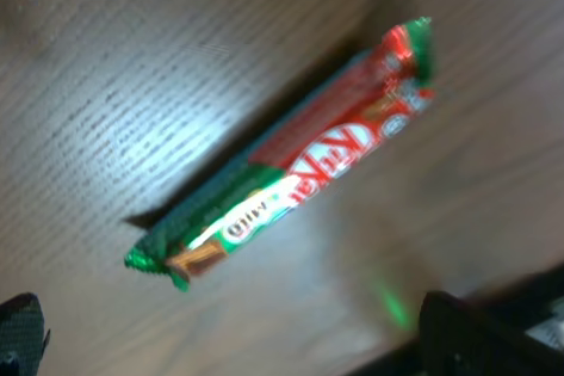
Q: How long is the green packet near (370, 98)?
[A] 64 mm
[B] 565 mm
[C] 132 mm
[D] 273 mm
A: C
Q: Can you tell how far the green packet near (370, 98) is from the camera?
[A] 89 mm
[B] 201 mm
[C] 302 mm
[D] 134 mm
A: D
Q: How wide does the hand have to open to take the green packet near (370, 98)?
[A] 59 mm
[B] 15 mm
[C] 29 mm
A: C
